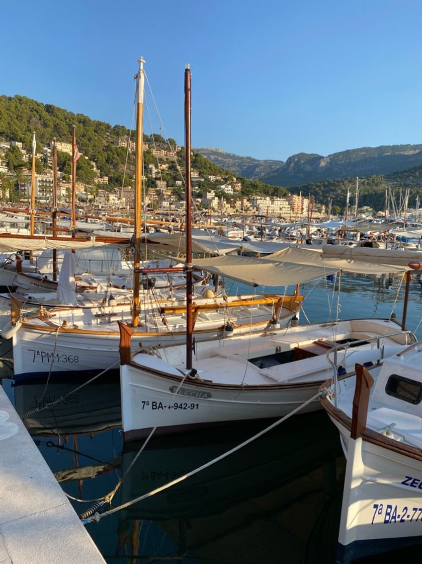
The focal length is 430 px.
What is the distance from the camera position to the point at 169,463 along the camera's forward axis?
29.3 ft

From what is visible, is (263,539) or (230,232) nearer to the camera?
(263,539)

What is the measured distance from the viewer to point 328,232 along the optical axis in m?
61.3

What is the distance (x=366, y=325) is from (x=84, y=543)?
10999mm

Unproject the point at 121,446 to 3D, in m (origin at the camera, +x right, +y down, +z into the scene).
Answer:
(-2.00, 3.69, 9.65)

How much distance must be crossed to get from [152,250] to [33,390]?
614 cm

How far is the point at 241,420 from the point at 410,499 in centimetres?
439

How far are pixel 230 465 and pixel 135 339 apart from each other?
199 inches

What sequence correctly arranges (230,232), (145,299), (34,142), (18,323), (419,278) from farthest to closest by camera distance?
(230,232) > (419,278) > (34,142) > (145,299) > (18,323)

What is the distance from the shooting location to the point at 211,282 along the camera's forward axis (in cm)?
2325

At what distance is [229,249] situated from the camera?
47.9 feet

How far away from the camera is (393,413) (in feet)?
21.7

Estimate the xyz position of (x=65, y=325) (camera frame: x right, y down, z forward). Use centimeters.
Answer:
(-426, 127, 1254)

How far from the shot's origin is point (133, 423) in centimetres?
912

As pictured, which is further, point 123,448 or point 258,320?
point 258,320

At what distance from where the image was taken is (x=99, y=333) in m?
12.5

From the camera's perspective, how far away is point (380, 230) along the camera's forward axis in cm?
4334

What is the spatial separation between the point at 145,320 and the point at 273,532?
7407 mm

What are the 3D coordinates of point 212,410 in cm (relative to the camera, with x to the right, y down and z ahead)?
(3, 284, 947)

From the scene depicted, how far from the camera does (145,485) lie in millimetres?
8250

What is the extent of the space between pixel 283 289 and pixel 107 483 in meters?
23.4

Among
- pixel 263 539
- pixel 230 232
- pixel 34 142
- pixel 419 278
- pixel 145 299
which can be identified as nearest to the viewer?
pixel 263 539

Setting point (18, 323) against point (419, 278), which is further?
point (419, 278)
